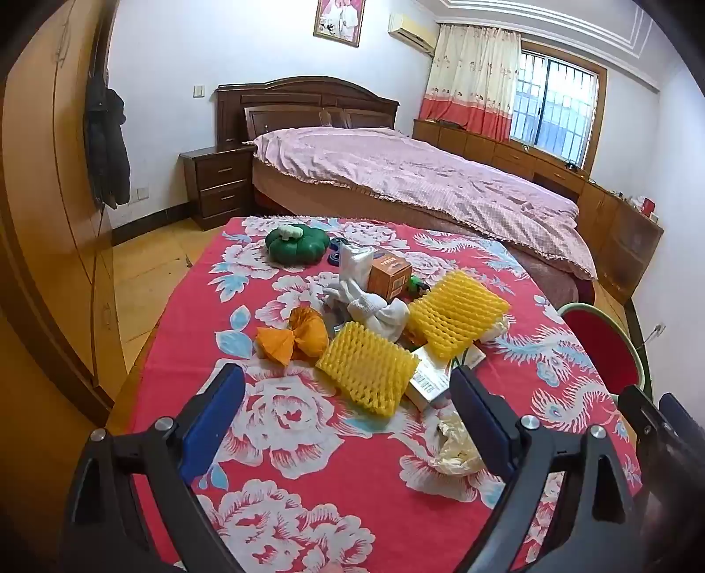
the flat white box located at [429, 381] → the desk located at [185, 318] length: 26.6 centimeters.
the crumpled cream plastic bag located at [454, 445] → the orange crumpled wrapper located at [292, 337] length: 16.9 centimeters.
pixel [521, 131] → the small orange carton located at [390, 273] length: 375.0 centimeters.
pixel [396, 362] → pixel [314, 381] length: 7.4 centimeters.
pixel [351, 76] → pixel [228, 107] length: 132.4 centimeters.
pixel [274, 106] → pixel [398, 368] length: 220.2 centimeters.
